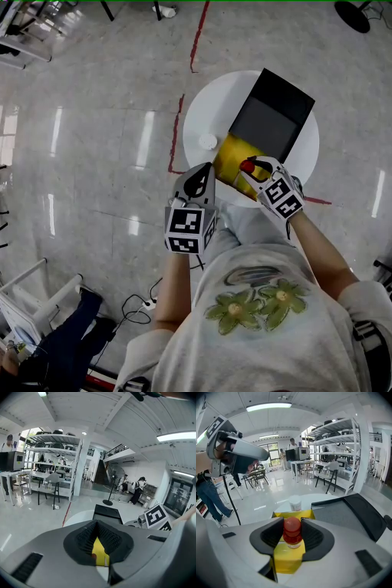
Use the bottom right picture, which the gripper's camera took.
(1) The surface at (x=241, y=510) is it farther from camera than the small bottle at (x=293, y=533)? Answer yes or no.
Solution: yes
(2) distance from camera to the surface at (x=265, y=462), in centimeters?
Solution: 467.2
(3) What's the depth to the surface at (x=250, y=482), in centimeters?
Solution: 282.5
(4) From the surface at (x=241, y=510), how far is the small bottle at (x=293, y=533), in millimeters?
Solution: 1875
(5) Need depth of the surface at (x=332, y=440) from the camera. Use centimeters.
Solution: 136.0
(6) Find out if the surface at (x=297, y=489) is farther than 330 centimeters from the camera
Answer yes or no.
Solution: no
